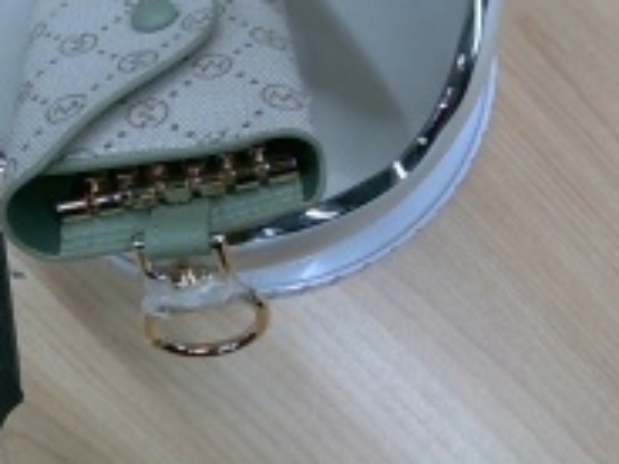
What's the depth of the point at (48, 139) in this frame in cm? Reply in plain English.

The estimated depth of the point at (48, 139) from the camera is 13.3 centimeters.

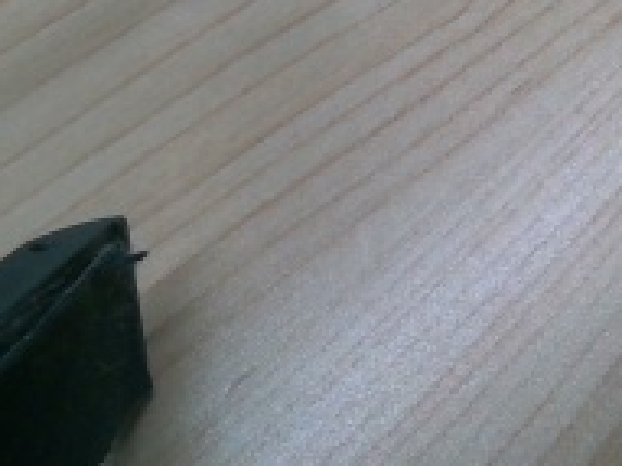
What's the depth of the point at (571, 236) in this frame in cm? Reply in plain English.

The estimated depth of the point at (571, 236) from the camera is 9.9 centimeters.

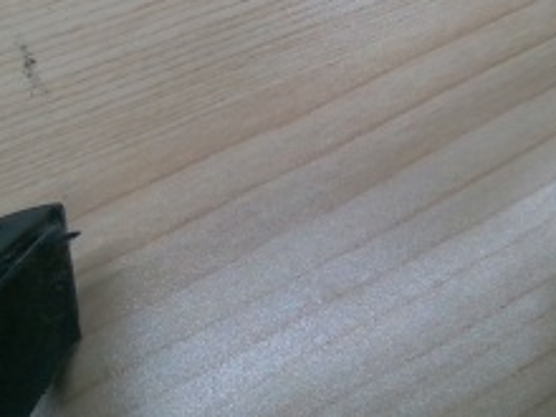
What's the depth of the point at (87, 125) in this frame in cm? Reply in plain English.

The estimated depth of the point at (87, 125) from the camera is 11.5 centimeters.

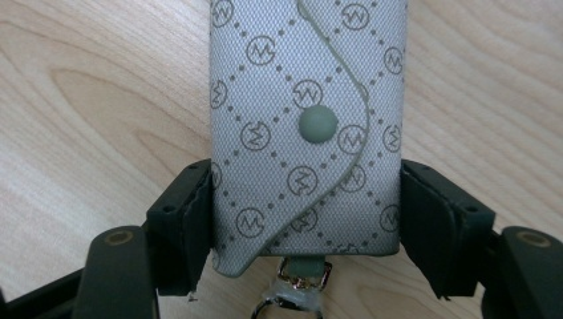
What's the depth of the point at (456, 92) in this frame in cm? Reply in plain English.

The estimated depth of the point at (456, 92) from the camera is 11.7 centimeters.

